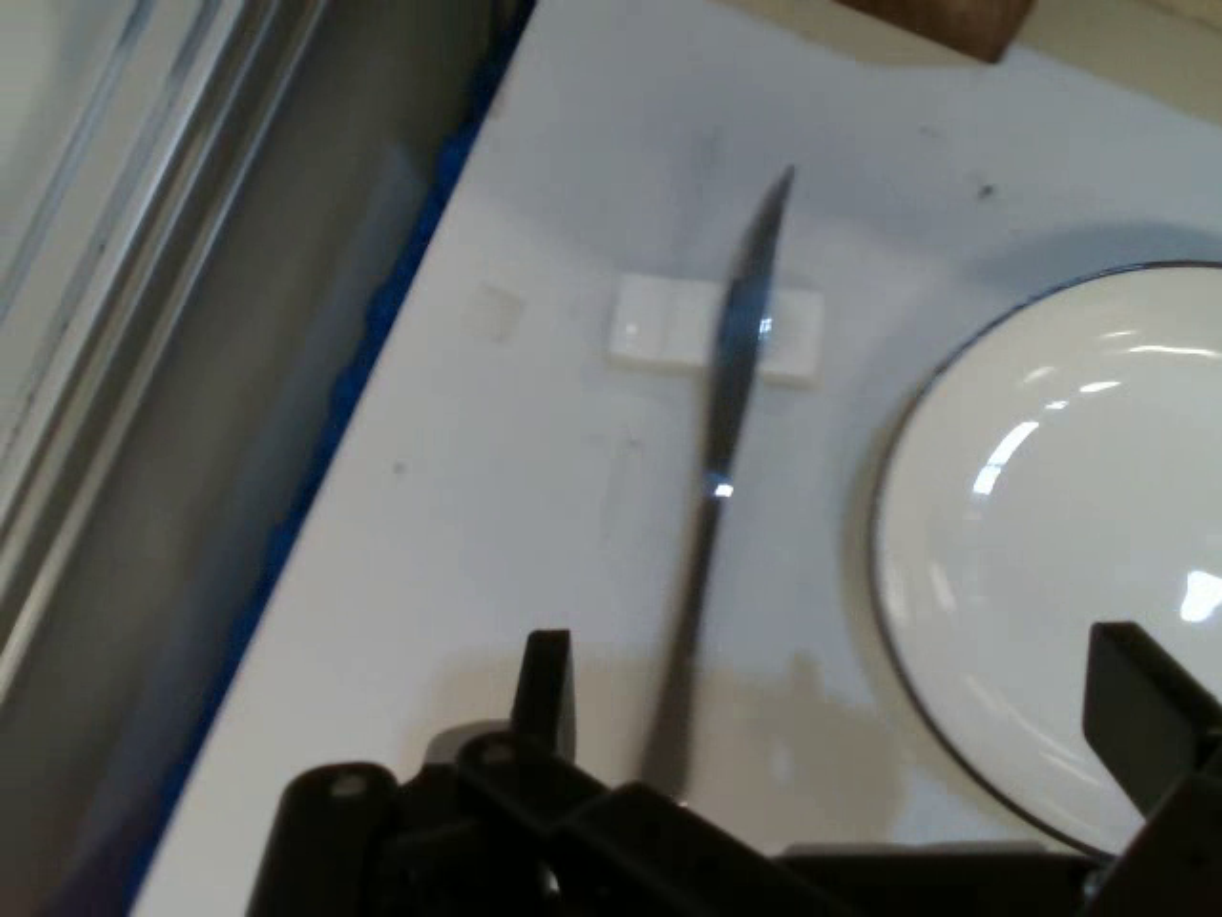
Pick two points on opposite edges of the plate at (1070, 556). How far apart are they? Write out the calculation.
Physical span ~ 16.4 cm
Edge pixels: (1046, 295), (1046, 830)
Apparent span = 830 - 295 = 535 px
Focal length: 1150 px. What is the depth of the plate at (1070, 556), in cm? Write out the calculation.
Distance from the camera = focal length * physical span / apparent span = 1150 * 16.4 / 535 = 35.3 cm
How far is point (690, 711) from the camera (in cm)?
39.8
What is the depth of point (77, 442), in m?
0.486
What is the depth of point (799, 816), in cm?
38.5
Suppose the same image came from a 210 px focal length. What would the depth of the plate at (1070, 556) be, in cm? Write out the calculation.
Distance from the camera = focal length * physical span / apparent span = 210 * 16.4 / 535 = 6.4 cm
